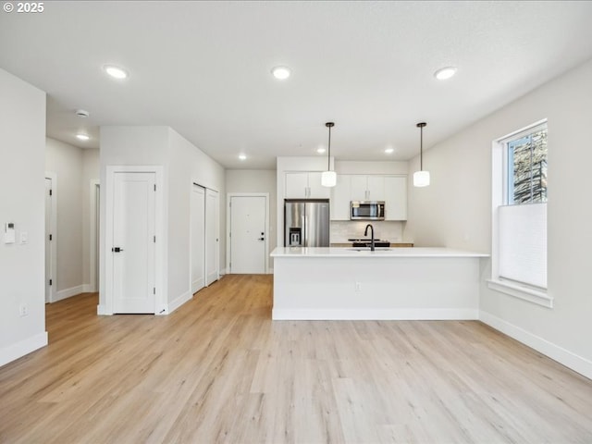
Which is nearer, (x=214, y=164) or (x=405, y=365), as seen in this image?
(x=405, y=365)

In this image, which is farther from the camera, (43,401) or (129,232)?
(129,232)

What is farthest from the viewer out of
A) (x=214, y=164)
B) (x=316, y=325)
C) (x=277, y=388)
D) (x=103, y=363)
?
(x=214, y=164)

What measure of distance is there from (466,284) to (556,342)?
1158 millimetres

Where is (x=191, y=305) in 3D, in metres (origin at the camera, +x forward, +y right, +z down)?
(4.31, -1.59, 1.28)

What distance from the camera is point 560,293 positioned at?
254 centimetres

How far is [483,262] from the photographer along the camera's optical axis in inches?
142

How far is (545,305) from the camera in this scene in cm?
267

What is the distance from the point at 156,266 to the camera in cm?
388

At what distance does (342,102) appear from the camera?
3.13 m

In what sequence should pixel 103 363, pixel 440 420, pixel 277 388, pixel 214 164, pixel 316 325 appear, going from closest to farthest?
1. pixel 440 420
2. pixel 277 388
3. pixel 103 363
4. pixel 316 325
5. pixel 214 164

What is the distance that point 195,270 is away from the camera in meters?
5.09

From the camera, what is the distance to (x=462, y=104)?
3.18m

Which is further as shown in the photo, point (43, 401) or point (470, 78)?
point (470, 78)

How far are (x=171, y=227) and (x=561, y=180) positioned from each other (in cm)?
446

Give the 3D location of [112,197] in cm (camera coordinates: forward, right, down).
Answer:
(388, -253, -34)

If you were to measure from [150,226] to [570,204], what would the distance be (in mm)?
4633

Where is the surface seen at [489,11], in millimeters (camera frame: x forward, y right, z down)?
(1773, 1219, -1324)

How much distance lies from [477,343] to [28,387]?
401 centimetres

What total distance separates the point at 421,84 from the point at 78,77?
3224 mm

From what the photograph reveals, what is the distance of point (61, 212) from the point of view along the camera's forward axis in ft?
15.4

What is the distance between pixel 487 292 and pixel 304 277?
7.52 feet

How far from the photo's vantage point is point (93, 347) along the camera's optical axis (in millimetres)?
2854
